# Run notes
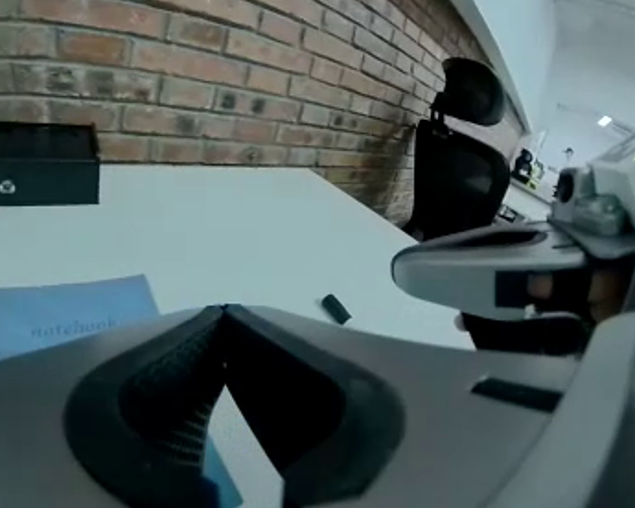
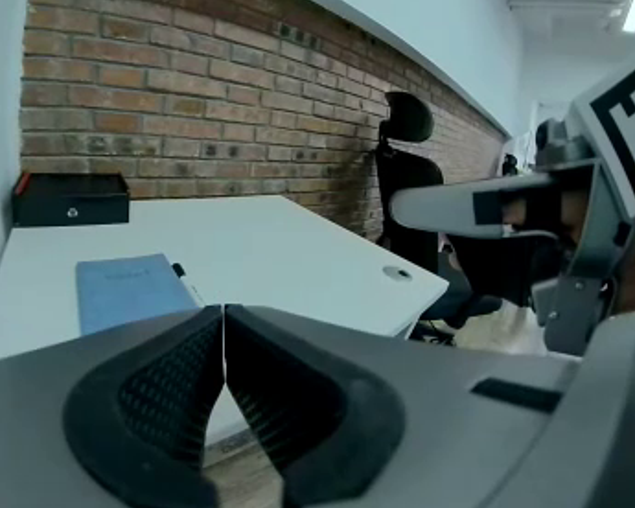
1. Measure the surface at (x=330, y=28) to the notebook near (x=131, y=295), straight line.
106.8 cm
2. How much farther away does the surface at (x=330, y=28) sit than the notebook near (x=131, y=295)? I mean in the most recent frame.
49.9 cm
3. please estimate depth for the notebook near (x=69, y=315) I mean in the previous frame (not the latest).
17.7 cm
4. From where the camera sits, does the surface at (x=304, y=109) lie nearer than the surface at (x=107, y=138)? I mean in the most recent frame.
no
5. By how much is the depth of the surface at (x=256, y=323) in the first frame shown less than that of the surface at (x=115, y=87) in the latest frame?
34.3 cm
